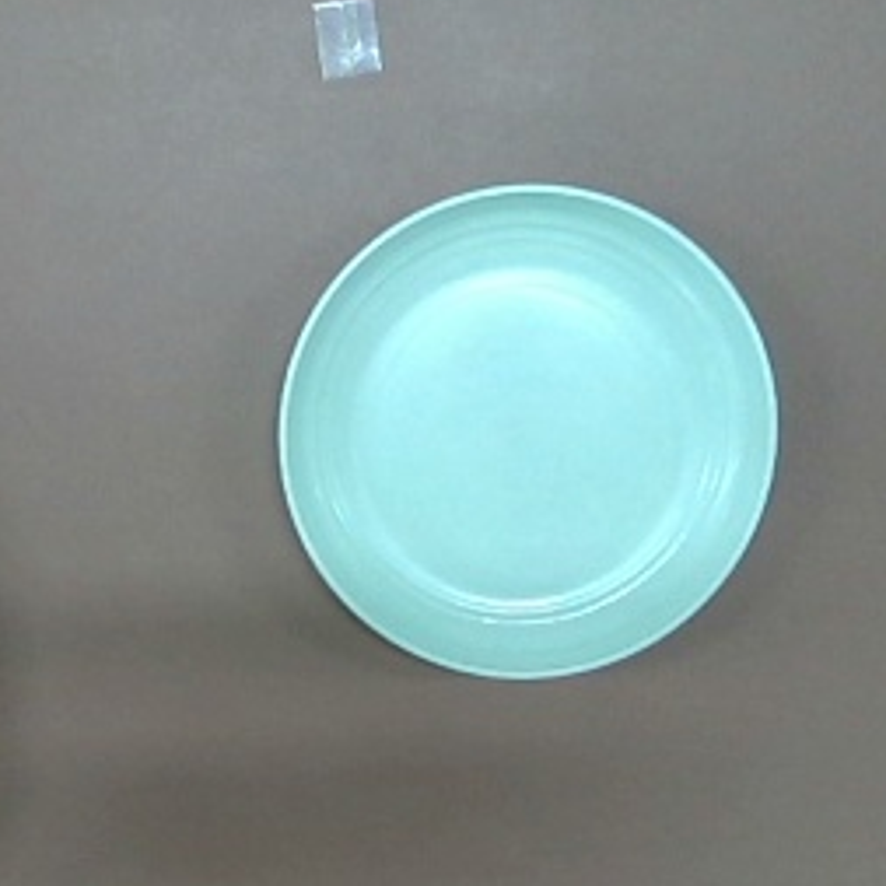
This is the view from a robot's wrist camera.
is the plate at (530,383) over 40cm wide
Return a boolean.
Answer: false
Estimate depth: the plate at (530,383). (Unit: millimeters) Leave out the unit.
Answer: 556
